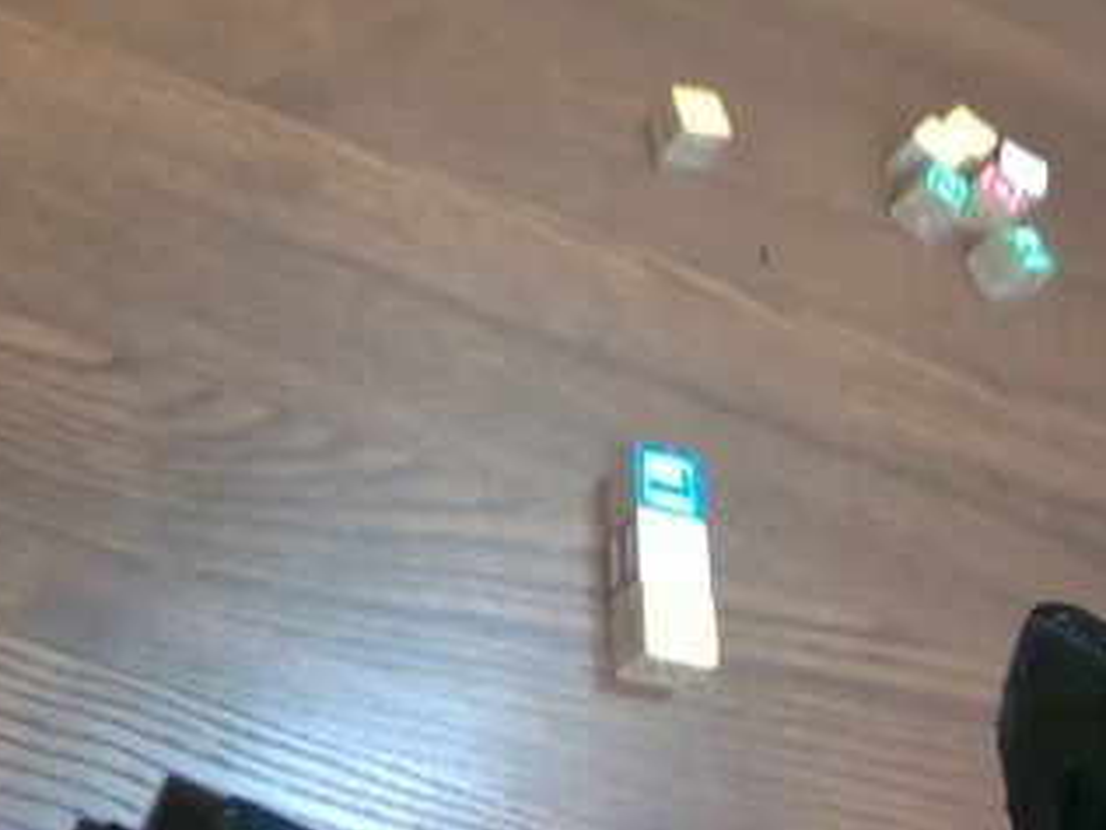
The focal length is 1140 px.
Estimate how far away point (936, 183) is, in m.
0.654
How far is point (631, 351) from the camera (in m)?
0.558
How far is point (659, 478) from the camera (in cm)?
48.6
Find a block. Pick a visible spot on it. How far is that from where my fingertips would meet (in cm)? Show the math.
Where the fingertips would meet: at (387, 665), depth ≈ 9.5 cm
Block: at (659, 499), depth ≈ 47.9 cm
Ahead = object depth − fingertip depth = 47.9 − 9.5 = 38.4 cm
Right of the fingertips ≈ 11.1 cm
Down from the fingertips ≈ 6.6 cm
Total distance = √(ahead² + right² + down²) = √(38.4² + 11.1² + 6.6²) = 40.5 cm
